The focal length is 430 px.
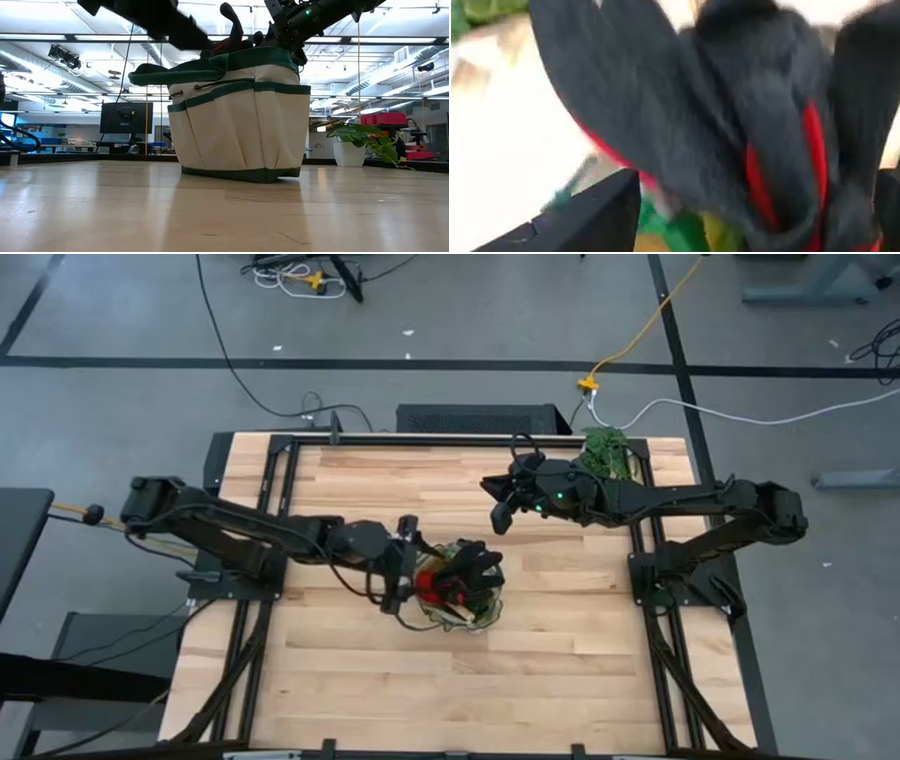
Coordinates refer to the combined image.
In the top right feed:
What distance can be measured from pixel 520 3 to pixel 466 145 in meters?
0.210

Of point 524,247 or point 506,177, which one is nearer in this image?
point 524,247

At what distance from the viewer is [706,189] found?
116 millimetres

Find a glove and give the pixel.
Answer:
(792, 179)

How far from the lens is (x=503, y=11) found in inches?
22.12

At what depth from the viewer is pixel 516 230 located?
76 millimetres

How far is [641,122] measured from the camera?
118 millimetres

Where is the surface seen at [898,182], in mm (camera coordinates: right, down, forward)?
(50, 13, 91)

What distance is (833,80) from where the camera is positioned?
0.119 m

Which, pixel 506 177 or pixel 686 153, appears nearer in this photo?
pixel 686 153

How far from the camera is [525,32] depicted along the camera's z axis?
0.554 metres

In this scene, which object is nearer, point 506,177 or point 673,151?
point 673,151

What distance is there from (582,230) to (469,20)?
1.821 ft

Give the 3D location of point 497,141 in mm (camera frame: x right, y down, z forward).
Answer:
(-173, 15, 443)

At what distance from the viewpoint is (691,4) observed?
0.485 metres

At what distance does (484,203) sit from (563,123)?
0.322 ft

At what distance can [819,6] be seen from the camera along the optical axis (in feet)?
1.392

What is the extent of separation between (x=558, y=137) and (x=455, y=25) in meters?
0.199
